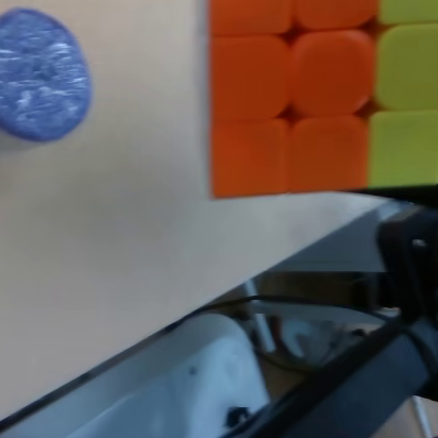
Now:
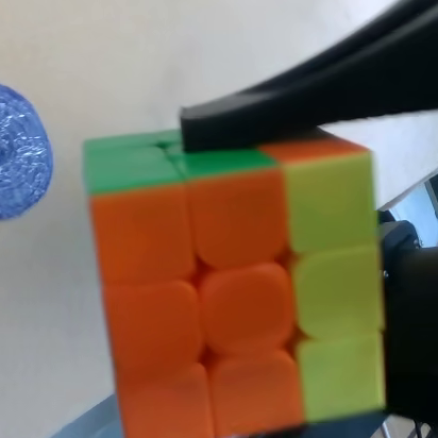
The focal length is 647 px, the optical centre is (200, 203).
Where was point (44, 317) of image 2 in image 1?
[82, 259]
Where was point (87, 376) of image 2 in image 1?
[122, 320]
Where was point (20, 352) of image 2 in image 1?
[59, 290]
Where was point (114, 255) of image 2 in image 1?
moved
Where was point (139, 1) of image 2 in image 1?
out of view
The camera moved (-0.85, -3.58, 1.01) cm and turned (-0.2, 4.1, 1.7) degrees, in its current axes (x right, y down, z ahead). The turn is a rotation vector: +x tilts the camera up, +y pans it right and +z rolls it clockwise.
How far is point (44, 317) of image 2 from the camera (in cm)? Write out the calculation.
In image 1: (82, 259)
Lens distortion: small
Corrected for the turn = (82, 259) rotated by (0.2, -4.1, -1.7) degrees = (35, 262)
Disparity in y = 262 - 317 = -55 px
Pixels from centre = 262 - 203 = 59 px
Depth = (focal length * move down - pixels from centre * move ahead) / disparity = (647 * (-3.58) - 59 * 1.01) / (-55) = (-2316.26 - 59.59) / (-55) = -2375.85 / (-55) = 43.2 cm
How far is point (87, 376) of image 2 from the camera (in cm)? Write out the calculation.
In image 1: (122, 320)
Lens distortion: small
Corrected for the turn = (122, 320) rotated by (0.2, -4.1, -1.7) degrees = (78, 322)
Disparity in y = 322 - 376 = -54 px
Pixels from centre = 322 - 203 = 119 px
Depth = (focal length * move down - pixels from centre * move ahead) / disparity = (647 * (-3.58) - 119 * 1.01) / (-54) = (-2316.26 - 120.19) / (-54) = -2436.45 / (-54) = 45.1 cm
